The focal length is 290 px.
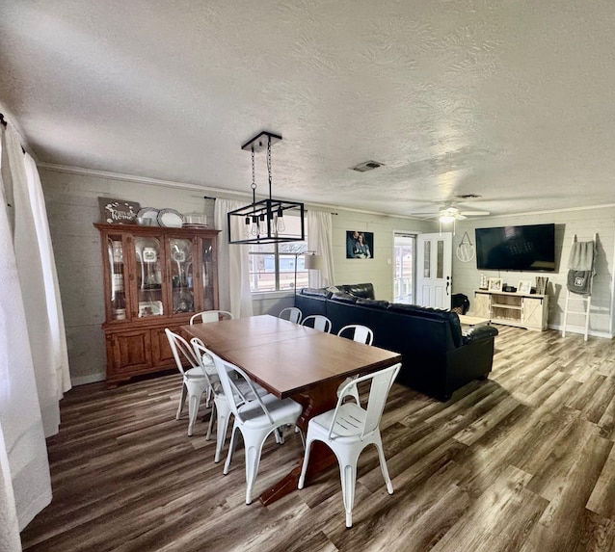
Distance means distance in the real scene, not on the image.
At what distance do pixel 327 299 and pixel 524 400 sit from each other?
2624mm

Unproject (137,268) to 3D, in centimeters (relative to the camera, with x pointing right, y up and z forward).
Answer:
(-209, 9, 361)

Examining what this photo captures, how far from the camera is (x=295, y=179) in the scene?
379 centimetres

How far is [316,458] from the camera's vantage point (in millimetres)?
2074

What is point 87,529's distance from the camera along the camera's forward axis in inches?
65.3

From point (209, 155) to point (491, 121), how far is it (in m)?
2.43

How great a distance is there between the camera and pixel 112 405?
3.05 m

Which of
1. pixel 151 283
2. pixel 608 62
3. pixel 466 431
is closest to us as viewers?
pixel 608 62

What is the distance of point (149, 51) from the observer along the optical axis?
4.67 feet

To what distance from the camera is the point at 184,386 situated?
2.73 m

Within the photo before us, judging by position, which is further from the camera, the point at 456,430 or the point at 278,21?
the point at 456,430

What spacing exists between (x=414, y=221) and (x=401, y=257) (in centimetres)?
99

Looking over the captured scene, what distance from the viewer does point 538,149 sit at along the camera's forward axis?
2.68m

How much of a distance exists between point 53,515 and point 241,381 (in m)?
1.36

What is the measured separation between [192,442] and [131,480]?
48cm

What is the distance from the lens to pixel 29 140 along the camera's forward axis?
256cm

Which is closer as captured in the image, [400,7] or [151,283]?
[400,7]

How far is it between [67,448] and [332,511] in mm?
2147

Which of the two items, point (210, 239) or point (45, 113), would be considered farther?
point (210, 239)

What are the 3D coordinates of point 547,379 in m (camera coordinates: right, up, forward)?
(2.97, -1.28, 3.63)

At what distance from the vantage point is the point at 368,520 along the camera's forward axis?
5.60ft

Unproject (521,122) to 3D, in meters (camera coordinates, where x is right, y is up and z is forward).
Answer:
(1.58, 1.13, 2.15)

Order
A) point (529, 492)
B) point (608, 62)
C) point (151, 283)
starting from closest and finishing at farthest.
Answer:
point (608, 62) < point (529, 492) < point (151, 283)
